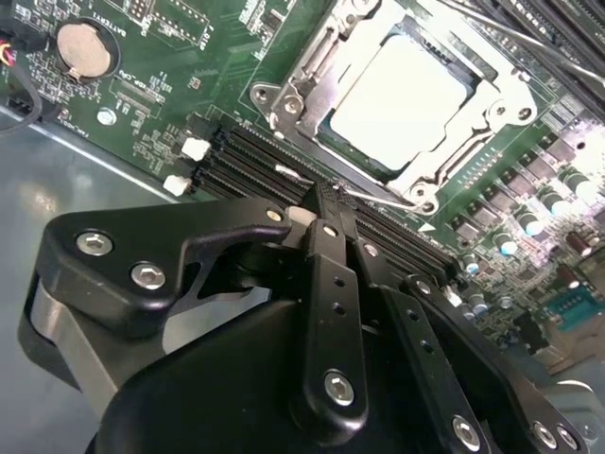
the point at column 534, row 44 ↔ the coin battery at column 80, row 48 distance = 17.1 centimeters
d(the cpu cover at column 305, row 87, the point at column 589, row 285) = 17.8 centimeters
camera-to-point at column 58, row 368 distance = 7.7 centimeters
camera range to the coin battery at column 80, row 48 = 14.3 centimeters
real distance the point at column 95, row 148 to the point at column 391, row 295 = 14.9 centimeters
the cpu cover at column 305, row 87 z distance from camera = 14.8 centimeters
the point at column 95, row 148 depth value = 17.1 centimeters
